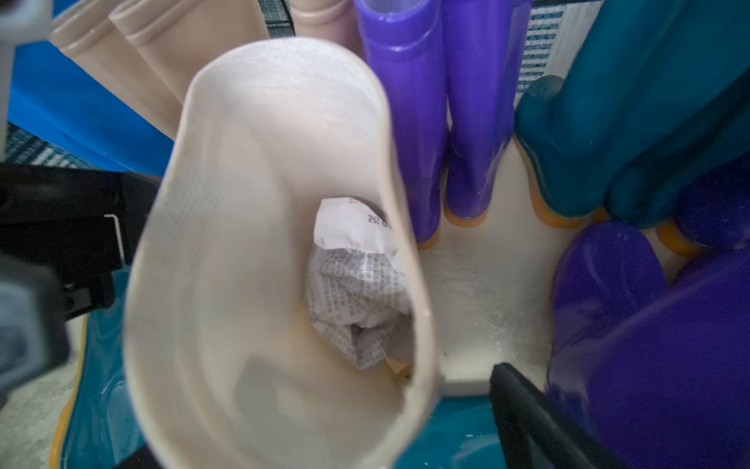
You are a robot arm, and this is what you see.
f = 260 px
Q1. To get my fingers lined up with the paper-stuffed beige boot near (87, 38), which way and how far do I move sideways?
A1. 255 millimeters to the left

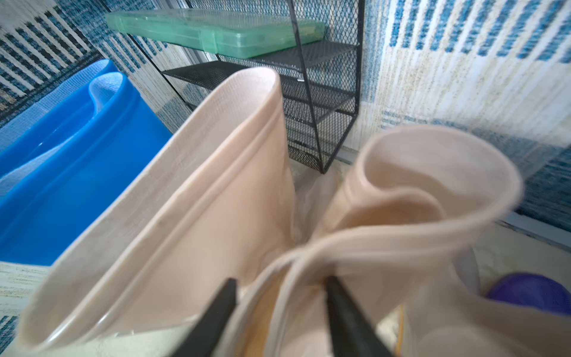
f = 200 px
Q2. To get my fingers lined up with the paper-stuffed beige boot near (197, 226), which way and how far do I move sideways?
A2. 47 millimeters to the left

